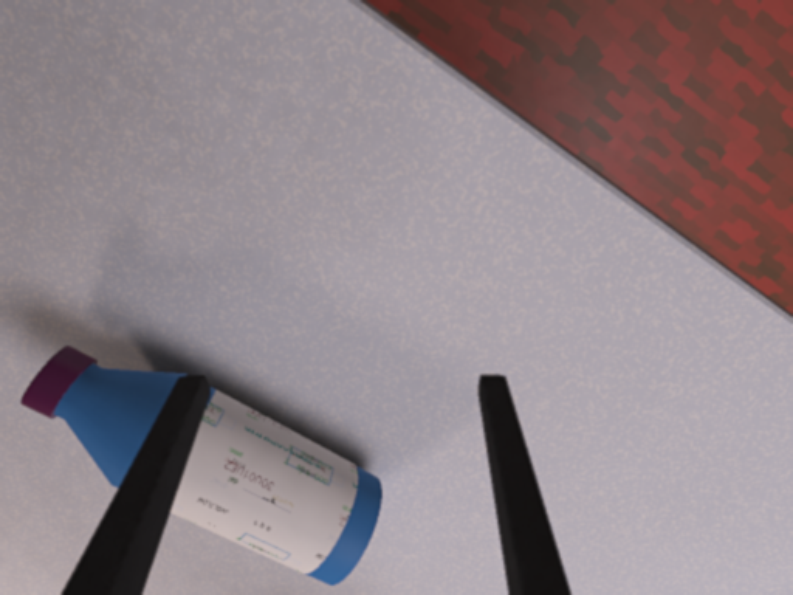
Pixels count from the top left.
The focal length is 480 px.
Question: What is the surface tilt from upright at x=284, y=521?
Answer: About 58°

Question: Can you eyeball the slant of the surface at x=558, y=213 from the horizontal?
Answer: About 0°

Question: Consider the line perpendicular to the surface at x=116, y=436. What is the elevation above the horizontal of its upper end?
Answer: About 51°

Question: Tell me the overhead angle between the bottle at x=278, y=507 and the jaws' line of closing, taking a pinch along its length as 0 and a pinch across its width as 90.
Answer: About 36°

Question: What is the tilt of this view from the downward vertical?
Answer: About 31°

